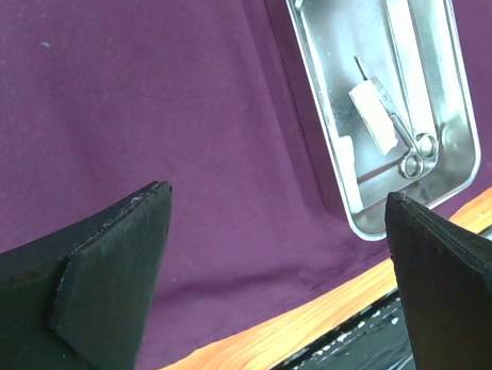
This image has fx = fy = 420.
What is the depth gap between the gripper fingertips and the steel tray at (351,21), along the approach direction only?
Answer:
The steel tray at (351,21): 9.2 in.
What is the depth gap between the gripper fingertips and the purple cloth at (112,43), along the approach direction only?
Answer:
The purple cloth at (112,43): 5.7 in.
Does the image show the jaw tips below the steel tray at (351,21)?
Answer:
Yes.
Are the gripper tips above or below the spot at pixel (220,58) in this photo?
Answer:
The gripper tips appear below the spot at pixel (220,58) in the photo.
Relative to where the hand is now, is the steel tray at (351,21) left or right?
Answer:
Right!
